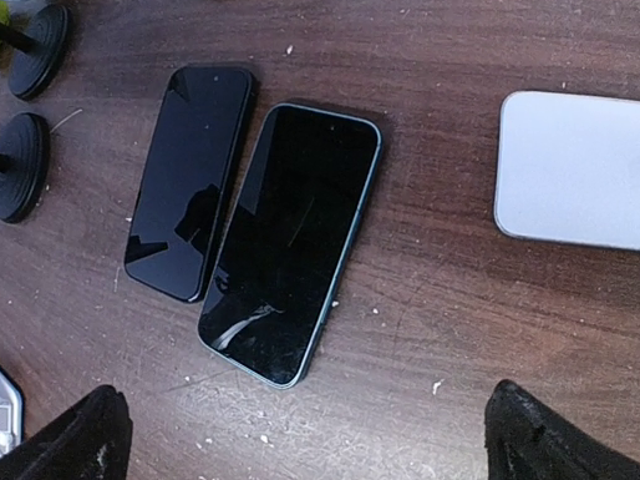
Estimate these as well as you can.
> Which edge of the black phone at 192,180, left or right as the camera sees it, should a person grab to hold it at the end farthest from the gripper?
left
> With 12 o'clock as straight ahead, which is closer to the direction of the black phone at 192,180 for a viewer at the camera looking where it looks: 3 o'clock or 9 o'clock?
9 o'clock
